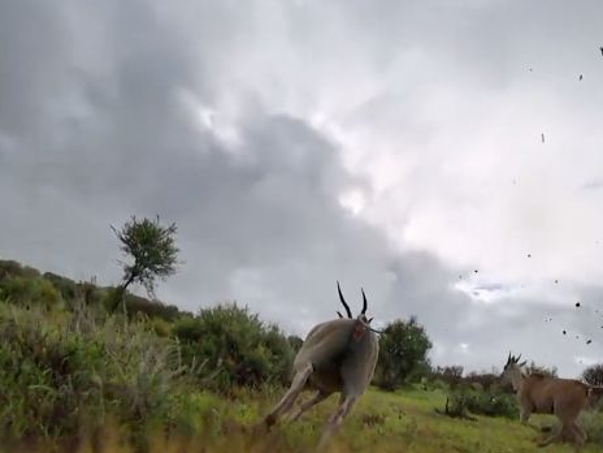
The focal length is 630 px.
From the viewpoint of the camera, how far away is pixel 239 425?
279 inches

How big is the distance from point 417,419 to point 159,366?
8.78m

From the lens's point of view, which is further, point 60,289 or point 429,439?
point 60,289

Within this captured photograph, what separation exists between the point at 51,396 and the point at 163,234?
23.6 meters

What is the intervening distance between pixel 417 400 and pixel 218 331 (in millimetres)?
9033

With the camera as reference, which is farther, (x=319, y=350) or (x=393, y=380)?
(x=393, y=380)

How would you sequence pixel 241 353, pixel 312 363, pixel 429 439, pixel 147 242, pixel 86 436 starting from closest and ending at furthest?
pixel 86 436 < pixel 312 363 < pixel 429 439 < pixel 241 353 < pixel 147 242

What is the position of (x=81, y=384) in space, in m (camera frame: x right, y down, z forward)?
(-2.41, 1.73, 6.92)

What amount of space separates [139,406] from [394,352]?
2023 cm

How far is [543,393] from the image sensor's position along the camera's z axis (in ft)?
48.7

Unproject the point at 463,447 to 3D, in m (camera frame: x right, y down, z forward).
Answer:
(2.90, 3.94, 11.14)

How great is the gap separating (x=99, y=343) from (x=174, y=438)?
3396 mm

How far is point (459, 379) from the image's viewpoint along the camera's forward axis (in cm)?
3488

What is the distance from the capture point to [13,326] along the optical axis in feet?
27.1

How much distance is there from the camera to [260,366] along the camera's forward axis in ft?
44.9

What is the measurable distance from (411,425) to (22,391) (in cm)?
838

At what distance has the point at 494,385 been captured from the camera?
24.9 m

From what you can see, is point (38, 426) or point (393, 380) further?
point (393, 380)

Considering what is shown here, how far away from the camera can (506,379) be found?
19486 mm

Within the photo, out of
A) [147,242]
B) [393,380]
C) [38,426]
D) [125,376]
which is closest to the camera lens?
[38,426]

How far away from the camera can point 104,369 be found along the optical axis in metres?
7.47

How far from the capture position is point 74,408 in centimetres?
637

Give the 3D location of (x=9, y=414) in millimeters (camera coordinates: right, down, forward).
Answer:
(-2749, 1774, 5957)
